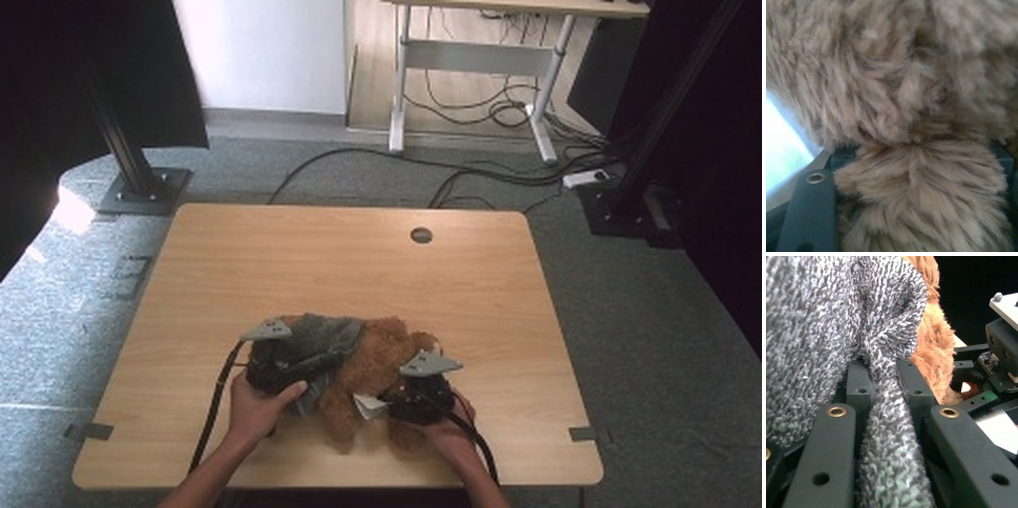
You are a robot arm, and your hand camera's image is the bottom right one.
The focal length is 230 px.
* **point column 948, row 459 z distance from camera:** 6.4 centimeters
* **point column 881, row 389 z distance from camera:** 9.1 centimeters
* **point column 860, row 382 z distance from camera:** 9.0 centimeters
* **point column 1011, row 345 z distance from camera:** 16.6 centimeters
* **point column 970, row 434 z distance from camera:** 6.7 centimeters
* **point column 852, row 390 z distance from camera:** 8.4 centimeters
